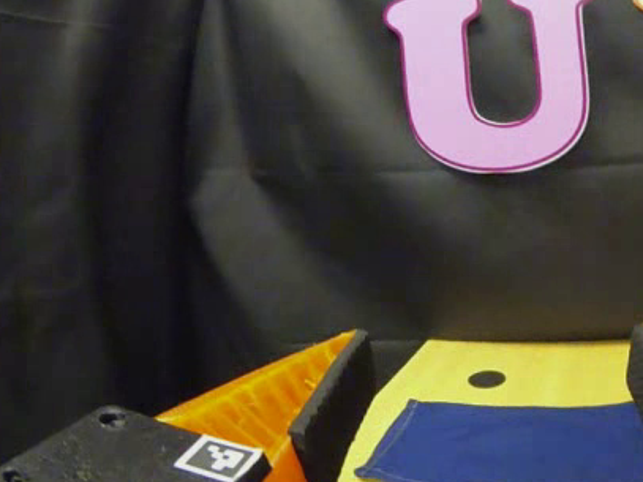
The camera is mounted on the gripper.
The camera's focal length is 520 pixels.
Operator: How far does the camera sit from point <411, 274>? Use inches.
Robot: 33.0 in.
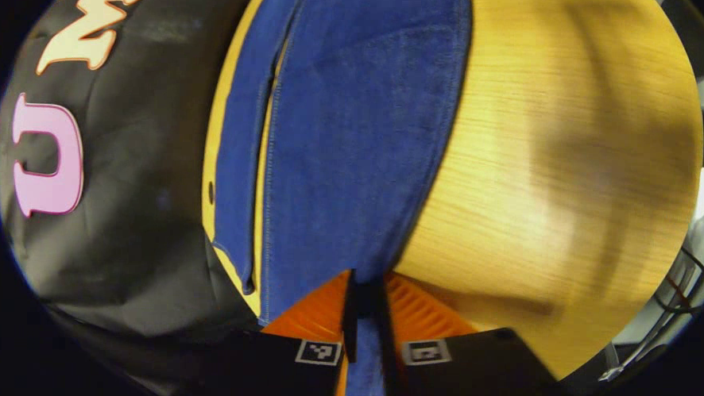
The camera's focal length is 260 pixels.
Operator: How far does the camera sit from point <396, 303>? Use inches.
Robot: 4.2 in.
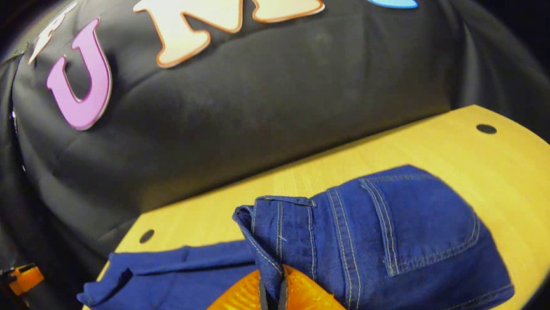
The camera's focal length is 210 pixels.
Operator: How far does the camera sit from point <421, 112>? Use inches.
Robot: 20.5 in.
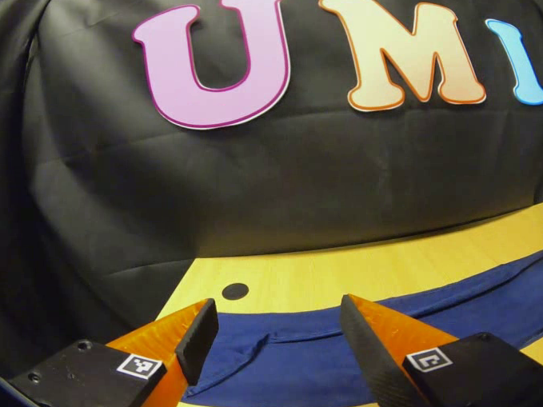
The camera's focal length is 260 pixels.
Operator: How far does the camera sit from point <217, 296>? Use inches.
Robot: 18.9 in.
